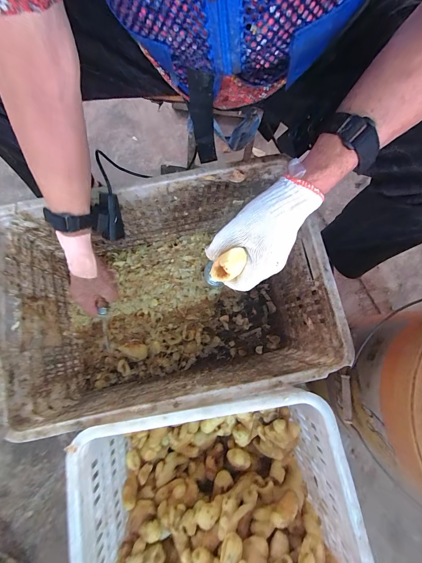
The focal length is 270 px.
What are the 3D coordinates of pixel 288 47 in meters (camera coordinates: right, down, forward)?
(0.070, -0.217, 0.259)

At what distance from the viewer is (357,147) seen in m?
0.269

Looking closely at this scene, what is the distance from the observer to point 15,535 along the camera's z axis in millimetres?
563

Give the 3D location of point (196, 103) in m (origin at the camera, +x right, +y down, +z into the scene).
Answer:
(-0.021, -0.235, 0.361)

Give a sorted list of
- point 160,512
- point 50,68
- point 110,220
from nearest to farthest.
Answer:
1. point 50,68
2. point 110,220
3. point 160,512

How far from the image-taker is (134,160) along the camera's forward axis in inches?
29.03

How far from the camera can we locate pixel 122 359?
61.0 centimetres

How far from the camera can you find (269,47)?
25.6 cm

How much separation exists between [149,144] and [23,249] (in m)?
0.459

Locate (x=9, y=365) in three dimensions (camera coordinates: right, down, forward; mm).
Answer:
(-299, 124, 379)

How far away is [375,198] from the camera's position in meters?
0.392

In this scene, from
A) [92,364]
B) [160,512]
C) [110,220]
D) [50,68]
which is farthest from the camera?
[92,364]

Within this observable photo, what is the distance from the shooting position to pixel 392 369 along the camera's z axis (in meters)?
0.364

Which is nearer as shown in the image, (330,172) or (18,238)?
(330,172)

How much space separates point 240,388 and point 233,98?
387 mm

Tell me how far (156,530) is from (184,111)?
96.5 cm

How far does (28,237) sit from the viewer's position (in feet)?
1.622

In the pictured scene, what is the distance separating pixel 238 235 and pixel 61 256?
49.0 cm

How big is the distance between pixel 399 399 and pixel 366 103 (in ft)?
1.071

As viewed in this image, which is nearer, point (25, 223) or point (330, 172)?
point (330, 172)

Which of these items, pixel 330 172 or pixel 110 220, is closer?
pixel 330 172

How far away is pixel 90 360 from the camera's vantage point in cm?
62.0

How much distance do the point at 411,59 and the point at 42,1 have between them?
0.304 m
